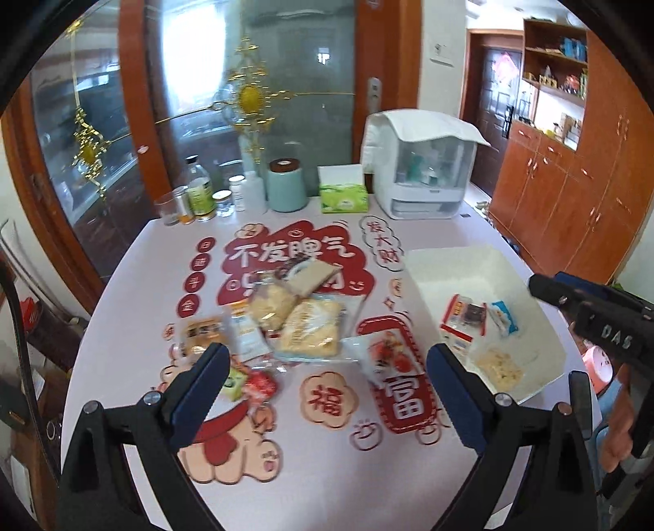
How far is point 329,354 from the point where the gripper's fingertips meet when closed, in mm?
254

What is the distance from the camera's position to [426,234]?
62.5cm

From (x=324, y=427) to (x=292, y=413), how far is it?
51mm

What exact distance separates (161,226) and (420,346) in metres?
0.798

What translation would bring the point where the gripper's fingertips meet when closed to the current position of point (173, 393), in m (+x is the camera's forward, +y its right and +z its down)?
(-0.061, -0.053, 0.006)

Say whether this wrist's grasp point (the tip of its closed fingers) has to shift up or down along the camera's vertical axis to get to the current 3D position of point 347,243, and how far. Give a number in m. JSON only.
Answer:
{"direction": "up", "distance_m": 0.114}

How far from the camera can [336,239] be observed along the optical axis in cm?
60.6

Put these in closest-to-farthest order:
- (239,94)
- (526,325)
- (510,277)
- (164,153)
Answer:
(526,325)
(510,277)
(239,94)
(164,153)

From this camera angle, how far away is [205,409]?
0.268 ft

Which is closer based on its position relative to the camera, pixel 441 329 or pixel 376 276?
pixel 441 329

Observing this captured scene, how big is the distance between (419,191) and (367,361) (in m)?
0.459

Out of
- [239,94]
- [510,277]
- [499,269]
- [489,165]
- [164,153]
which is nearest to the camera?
[510,277]

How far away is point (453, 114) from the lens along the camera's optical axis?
605 millimetres

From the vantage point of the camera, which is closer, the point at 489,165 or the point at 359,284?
the point at 359,284

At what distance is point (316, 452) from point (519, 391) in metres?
0.356

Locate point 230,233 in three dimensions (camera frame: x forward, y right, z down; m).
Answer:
(0.632, -0.254, -0.116)

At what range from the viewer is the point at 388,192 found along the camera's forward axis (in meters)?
0.611

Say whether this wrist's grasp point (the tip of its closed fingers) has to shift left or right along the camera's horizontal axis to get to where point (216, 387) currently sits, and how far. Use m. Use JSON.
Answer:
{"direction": "left", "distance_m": 0.046}

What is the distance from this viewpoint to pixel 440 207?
66.0 centimetres

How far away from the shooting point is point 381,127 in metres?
0.558

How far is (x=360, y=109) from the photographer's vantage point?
1.992ft

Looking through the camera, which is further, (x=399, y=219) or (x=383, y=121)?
(x=399, y=219)

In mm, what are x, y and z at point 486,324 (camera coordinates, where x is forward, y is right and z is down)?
(413, 315, 93)

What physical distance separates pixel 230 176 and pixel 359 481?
2.616 feet

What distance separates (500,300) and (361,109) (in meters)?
0.622

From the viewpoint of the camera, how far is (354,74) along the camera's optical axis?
1.750 feet

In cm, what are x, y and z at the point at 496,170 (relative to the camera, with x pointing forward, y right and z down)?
(223.0, 198.5, -123.4)
